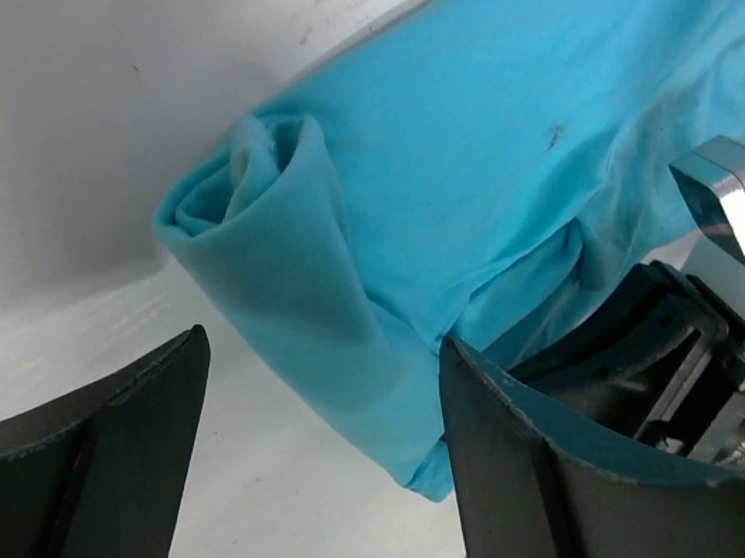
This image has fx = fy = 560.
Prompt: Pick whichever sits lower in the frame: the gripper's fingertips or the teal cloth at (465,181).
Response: The gripper's fingertips

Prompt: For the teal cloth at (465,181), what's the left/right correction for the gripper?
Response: Right 53 millimeters

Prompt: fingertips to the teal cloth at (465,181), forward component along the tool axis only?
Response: About 91 millimeters

